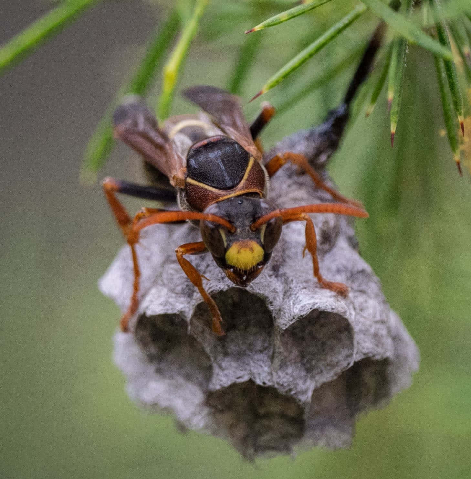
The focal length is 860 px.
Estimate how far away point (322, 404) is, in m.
0.04
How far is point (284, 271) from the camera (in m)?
0.04
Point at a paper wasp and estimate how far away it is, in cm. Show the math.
Pixel: (222, 183)
Edges: (115, 214), (335, 149)
Apparent size = √((335 - 115)² + (214 - 149)²) = 229 px
Actual size ≈ 1.0 cm
Depth = focal length × actual size / apparent size = 860 × 1.0 / 229 = 3.8 cm
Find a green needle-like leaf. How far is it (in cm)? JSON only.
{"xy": [133, 86], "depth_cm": 4.2}
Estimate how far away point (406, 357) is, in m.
0.04
